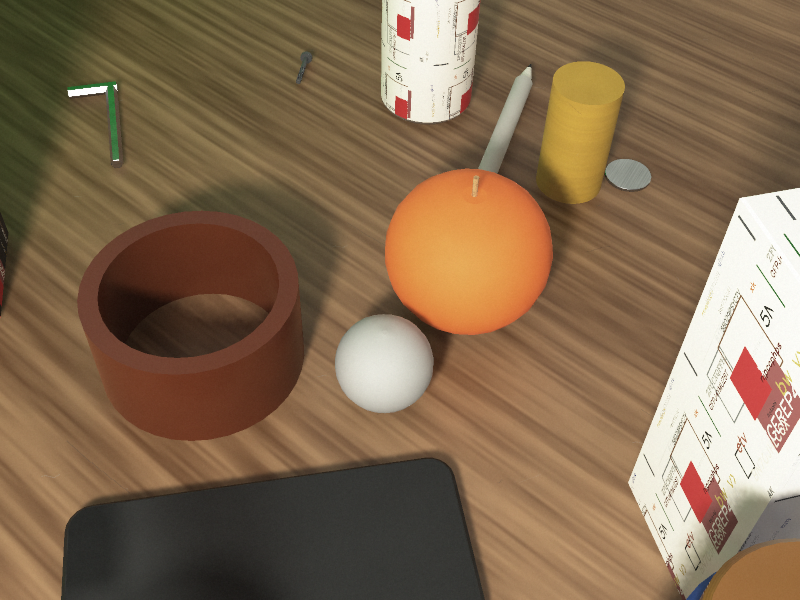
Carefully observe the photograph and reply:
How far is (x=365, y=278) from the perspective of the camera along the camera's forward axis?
0.48 metres

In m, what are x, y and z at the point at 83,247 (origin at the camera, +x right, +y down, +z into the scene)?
(-0.160, -0.027, 0.492)

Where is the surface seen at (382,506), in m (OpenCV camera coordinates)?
(-0.007, 0.083, 0.391)

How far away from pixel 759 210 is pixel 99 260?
27.3 cm

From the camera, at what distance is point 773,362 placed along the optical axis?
28.3 centimetres

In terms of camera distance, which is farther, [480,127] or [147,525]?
[480,127]

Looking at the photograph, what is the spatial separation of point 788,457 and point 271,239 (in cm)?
23.7

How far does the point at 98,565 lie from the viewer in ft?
1.22

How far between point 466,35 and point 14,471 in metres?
0.31

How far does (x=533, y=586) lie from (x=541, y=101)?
1.003ft

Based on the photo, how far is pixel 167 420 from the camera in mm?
408

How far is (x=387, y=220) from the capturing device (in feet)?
1.67

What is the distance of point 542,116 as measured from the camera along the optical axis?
0.57 meters

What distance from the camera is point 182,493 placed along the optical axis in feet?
1.29

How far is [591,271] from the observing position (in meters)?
0.49

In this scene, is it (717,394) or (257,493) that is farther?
(257,493)

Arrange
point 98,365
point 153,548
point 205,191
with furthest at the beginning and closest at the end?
1. point 205,191
2. point 98,365
3. point 153,548
